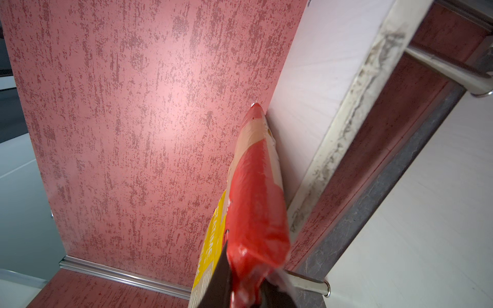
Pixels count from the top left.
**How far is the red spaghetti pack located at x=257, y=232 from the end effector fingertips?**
about 1.3 inches

